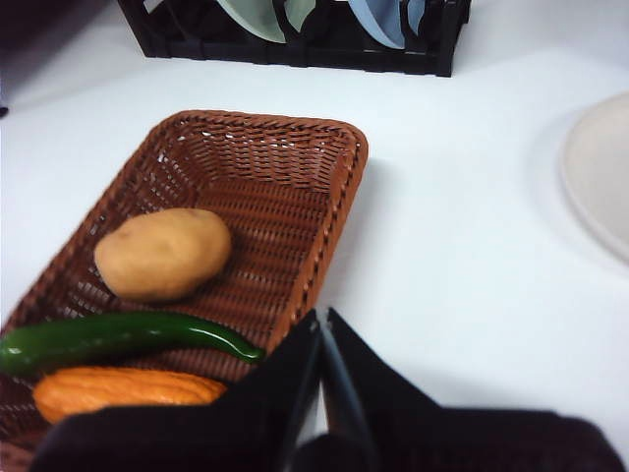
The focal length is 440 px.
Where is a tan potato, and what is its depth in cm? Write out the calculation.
Pixel: (163, 253)
Edge pixels: (154, 212), (174, 298)
Apparent size = sqrt((174 - 154)**2 + (298 - 212)**2) = 88 px
Real size ~ 6.2 cm
Depth = focal length * real size / apparent size = 440 * 6.2 / 88 = 31.0 cm
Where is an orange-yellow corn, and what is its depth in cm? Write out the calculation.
Pixel: (123, 388)
Edge pixels: (35, 399), (202, 377)
Apparent size = sqrt((202 - 35)**2 + (399 - 377)**2) = 168 px
Real size ~ 9.3 cm
Depth = focal length * real size / apparent size = 440 * 9.3 / 168 = 24.4 cm
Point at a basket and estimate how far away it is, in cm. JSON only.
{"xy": [285, 166], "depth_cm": 38.8}
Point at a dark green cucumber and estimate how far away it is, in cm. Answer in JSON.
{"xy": [117, 336], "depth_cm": 28.4}
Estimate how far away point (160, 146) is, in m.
0.386
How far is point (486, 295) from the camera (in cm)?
32.2
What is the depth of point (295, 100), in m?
0.499
